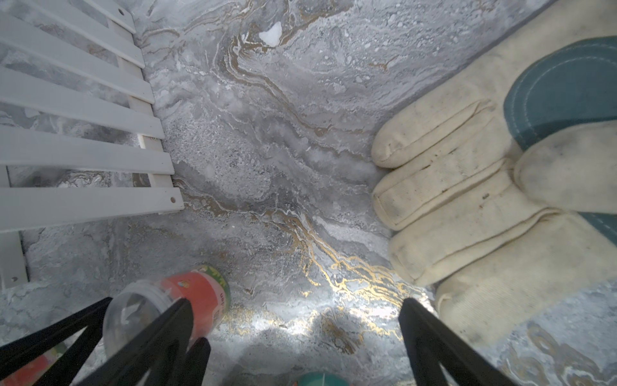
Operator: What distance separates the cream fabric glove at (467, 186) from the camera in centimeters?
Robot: I'd say 13.9cm.
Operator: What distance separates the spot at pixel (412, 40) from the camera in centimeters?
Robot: I'd say 15.3cm.
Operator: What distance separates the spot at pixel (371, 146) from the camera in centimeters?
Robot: I'd say 16.0cm.
